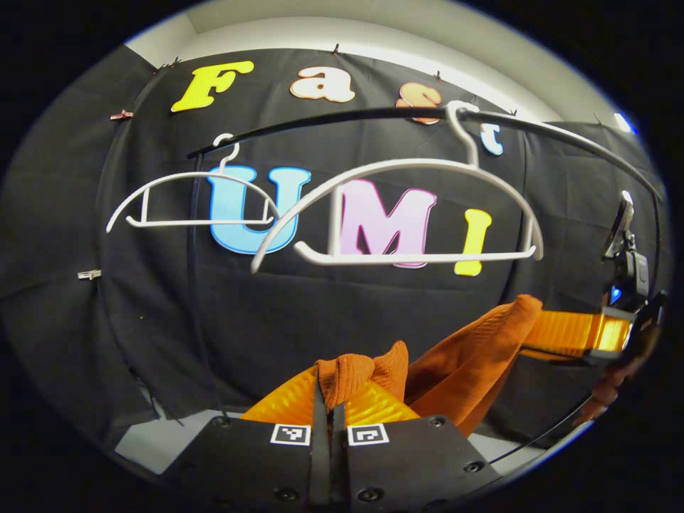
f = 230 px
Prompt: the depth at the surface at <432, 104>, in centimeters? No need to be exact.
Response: 74 cm

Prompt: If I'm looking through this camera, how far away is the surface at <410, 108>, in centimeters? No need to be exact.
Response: 20 cm

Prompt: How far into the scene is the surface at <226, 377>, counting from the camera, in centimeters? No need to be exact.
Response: 71 cm

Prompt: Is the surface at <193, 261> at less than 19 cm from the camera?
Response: no

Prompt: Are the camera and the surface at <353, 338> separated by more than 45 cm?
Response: yes

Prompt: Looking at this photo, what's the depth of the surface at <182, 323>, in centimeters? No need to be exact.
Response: 66 cm

